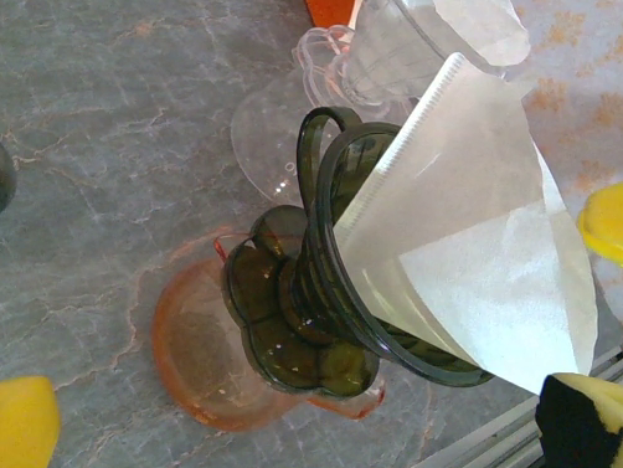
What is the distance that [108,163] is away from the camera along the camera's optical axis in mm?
301

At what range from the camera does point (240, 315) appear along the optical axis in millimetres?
210

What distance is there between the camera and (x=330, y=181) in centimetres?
16.8

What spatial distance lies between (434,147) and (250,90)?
0.864ft

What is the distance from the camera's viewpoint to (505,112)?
176 mm

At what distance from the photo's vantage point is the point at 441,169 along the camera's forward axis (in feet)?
0.573

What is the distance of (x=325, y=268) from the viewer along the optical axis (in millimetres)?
164

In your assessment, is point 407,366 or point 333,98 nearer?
point 407,366

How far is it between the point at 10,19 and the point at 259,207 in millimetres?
205

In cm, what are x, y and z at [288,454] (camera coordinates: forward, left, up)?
(29.9, 1.4, -13.4)

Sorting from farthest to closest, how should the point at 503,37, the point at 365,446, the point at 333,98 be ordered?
the point at 365,446 > the point at 333,98 > the point at 503,37

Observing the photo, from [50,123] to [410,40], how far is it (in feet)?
0.706

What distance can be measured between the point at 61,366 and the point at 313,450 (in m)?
0.160

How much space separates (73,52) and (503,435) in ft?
1.458

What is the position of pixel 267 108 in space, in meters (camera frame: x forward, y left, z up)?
(0.387, 0.035, 0.100)

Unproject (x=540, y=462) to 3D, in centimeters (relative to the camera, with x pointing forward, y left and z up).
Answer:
(42.6, -19.4, -19.4)

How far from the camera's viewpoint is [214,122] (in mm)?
367

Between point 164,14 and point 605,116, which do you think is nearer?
point 164,14

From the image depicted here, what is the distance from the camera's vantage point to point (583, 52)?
2.302 ft

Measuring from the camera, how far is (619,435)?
74 millimetres

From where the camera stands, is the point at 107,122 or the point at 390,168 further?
the point at 107,122

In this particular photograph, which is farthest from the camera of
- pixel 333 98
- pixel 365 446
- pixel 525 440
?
pixel 525 440

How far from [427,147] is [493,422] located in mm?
327
